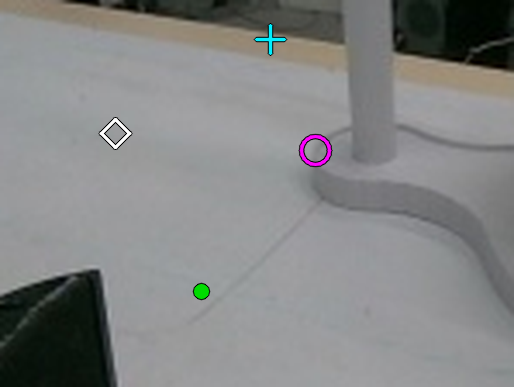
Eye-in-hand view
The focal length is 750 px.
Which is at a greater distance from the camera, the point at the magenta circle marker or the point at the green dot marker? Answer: point at the magenta circle marker
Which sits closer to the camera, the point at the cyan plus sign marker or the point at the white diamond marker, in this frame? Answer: point at the white diamond marker
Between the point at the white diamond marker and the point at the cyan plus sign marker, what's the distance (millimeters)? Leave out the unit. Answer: 181
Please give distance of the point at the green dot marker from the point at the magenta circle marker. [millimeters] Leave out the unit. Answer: 94
